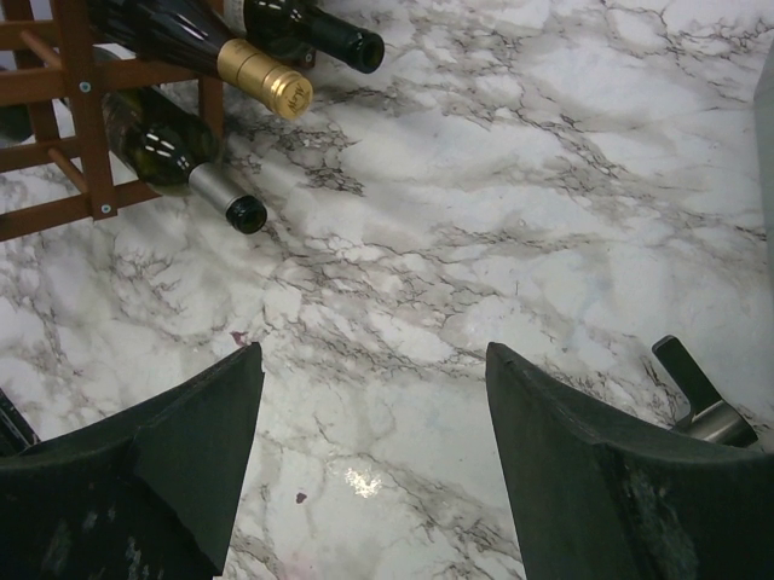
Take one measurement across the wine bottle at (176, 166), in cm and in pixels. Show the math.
Actual size ≈ 6.8 cm
Opposite edges: (155, 188), (212, 131)
Apparent size = √((212 - 155)² + (188 - 131)²) = 81 px
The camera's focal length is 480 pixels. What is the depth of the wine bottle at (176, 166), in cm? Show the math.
Depth = focal length × actual size / apparent size = 480 × 6.8 / 81 = 40.3 cm
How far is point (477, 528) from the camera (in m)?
0.32
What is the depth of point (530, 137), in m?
0.38
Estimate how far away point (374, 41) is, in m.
0.35
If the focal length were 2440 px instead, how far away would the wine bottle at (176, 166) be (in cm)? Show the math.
Depth = focal length × actual size / apparent size = 2440 × 6.8 / 81 = 204.8 cm
